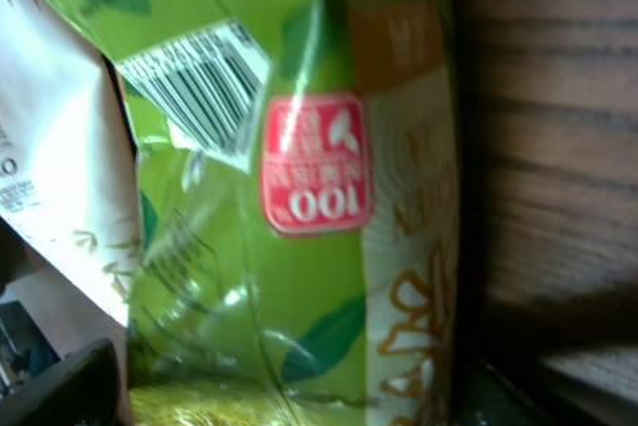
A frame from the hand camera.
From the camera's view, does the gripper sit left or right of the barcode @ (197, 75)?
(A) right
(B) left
(A)
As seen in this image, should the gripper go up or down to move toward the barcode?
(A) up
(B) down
(A)
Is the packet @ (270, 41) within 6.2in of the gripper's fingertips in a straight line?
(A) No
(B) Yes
(B)
